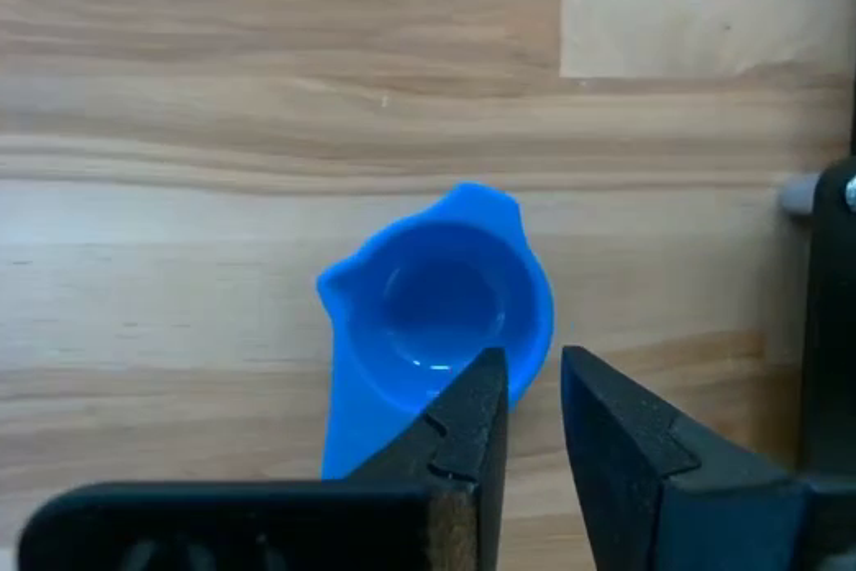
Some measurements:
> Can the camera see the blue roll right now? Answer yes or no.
No.
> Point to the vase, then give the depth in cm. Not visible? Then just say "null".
null
